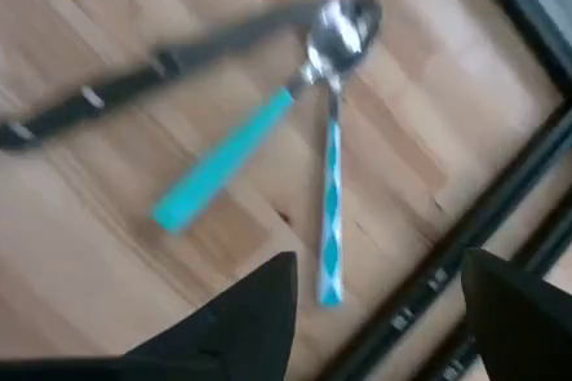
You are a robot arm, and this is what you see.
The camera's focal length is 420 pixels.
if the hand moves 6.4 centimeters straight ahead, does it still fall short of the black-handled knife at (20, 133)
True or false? True.
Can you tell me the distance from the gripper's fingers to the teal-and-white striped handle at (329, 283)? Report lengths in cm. 17.0 centimeters.
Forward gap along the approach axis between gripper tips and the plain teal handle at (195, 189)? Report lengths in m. 0.136 meters.
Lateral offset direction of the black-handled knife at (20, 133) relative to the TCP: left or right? Left.
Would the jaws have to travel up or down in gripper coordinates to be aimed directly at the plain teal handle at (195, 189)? Down.
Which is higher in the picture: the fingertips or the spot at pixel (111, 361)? The fingertips.
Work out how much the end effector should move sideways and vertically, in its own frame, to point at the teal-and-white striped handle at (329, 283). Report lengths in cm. Left 1.8 centimeters / down 9.5 centimeters.
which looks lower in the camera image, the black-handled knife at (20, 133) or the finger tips The finger tips.
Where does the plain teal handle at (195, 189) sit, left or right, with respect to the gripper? Left.
